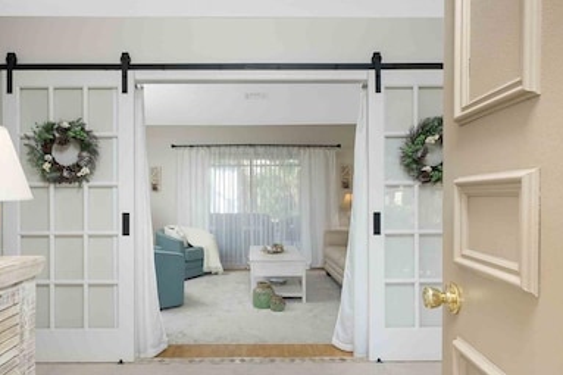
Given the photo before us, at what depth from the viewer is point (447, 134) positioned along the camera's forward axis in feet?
2.98

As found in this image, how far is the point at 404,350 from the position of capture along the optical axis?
2889 millimetres

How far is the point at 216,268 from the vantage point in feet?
21.1

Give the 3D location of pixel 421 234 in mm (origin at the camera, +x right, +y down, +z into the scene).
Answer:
(992, 341, 2977)

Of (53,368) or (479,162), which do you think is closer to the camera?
(479,162)

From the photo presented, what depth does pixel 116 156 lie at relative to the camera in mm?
2882

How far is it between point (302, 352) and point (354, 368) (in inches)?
17.7

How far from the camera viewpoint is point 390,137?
2983 millimetres

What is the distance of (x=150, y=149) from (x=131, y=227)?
15.2 ft

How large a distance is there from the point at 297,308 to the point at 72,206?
249cm

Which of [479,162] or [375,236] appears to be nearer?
[479,162]

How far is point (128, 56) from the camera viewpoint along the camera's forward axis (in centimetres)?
286

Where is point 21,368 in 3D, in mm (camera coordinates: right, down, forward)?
(-953, 663, 1466)

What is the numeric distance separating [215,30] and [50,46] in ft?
3.73

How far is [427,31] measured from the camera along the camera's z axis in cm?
299

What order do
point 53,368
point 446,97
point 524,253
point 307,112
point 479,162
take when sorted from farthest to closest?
point 307,112
point 53,368
point 446,97
point 479,162
point 524,253

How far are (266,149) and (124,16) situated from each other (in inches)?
182

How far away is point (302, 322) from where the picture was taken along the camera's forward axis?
3.83 metres

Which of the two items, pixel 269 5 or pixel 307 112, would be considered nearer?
pixel 269 5

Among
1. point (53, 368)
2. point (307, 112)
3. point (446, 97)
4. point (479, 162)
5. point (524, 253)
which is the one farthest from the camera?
point (307, 112)

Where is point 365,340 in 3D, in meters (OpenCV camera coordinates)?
(0.60, 1.10, 2.95)

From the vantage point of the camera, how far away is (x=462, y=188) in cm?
80

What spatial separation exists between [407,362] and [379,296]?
486 millimetres
